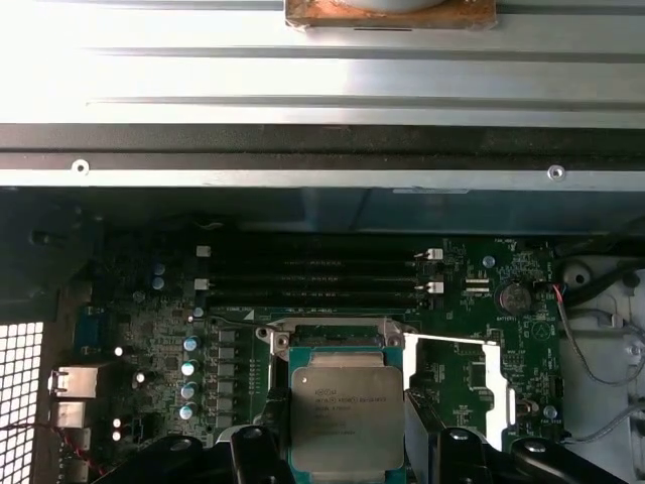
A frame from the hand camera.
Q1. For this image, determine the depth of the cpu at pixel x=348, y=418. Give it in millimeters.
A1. 147

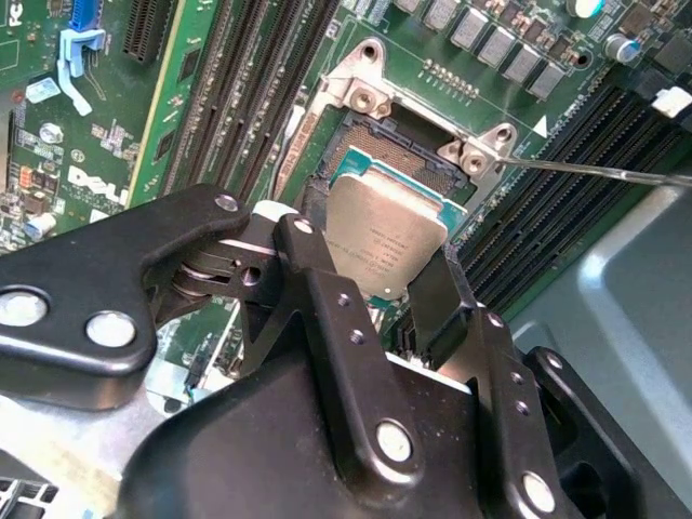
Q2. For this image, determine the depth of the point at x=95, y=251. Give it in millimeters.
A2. 71

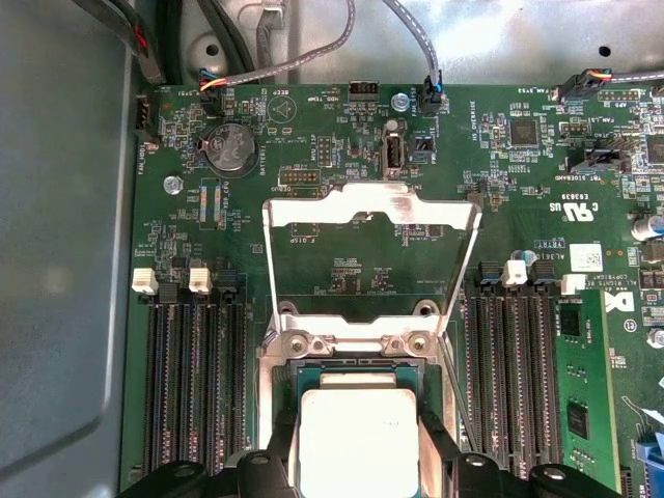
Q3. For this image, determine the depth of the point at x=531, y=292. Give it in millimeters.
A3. 155

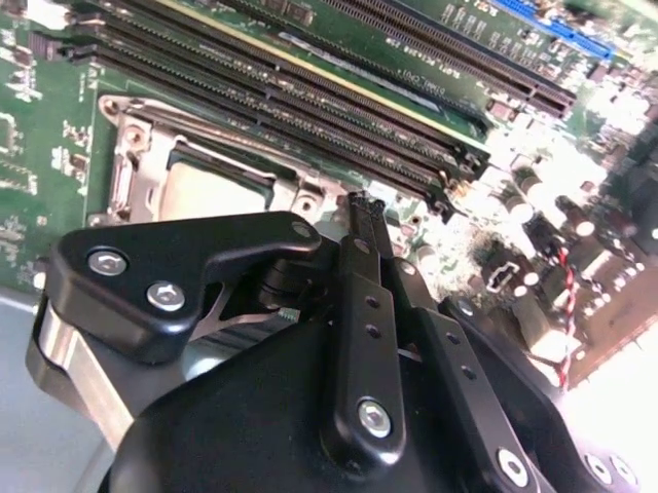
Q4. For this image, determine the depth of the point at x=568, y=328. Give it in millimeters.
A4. 163

